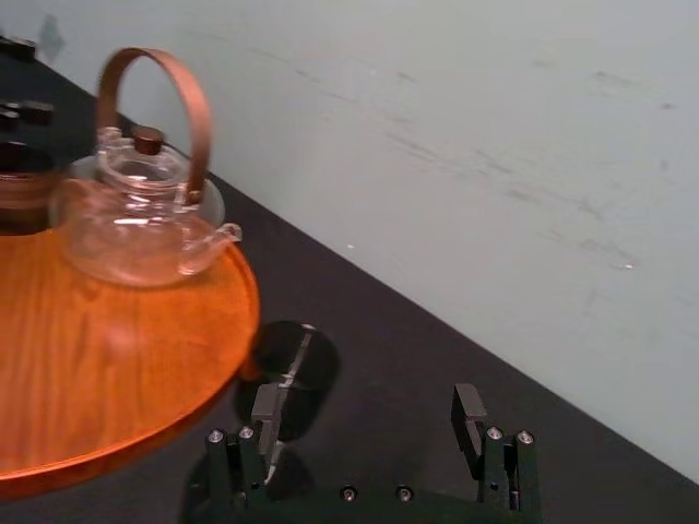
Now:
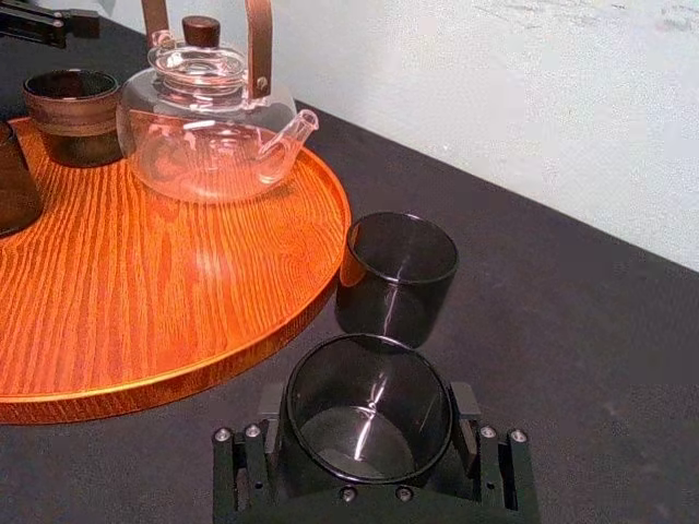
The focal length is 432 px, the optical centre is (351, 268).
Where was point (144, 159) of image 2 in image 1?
[73, 242]
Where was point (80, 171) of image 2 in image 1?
[5, 239]
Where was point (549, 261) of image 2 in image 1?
[421, 361]
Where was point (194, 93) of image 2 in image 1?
[132, 192]
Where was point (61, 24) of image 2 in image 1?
[16, 115]
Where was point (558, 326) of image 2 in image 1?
[418, 422]
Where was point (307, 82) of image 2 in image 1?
[237, 169]
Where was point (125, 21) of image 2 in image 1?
[64, 72]
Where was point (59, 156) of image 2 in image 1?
out of view
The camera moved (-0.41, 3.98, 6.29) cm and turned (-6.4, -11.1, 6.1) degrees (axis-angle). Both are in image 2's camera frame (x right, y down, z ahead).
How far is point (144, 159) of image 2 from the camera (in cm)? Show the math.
Match in image 1: (73, 242)
Lens distortion: small
With the camera's turn undone = (73, 242) rotated by (6.4, 11.1, -6.1) degrees = (174, 221)
Shift in y = 221 − 159 = 62 px
Pixels from centre = 221 − 268 = -47 px
Depth = (focal length × move down − pixels from centre × move ahead) ÷ shift = (432 × 3.98 − (-47) × 6.29) ÷ 62 = (1719.36 − (-295.63)) ÷ 62 = 2014.99 ÷ 62 = 32.5 cm
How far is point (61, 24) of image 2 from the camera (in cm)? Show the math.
Match in image 1: (16, 115)
Lens distortion: small
With the camera's turn undone = (16, 115) rotated by (6.4, 11.1, -6.1) degrees = (109, 111)
Shift in y = 111 − 24 = 87 px
Pixels from centre = 111 − 268 = -157 px
Depth = (focal length × move down − pixels from centre × move ahead) ÷ shift = (432 × 3.98 − (-157) × 6.29) ÷ 87 = (1719.36 − (-987.53)) ÷ 87 = 2706.89 ÷ 87 = 31.1 cm
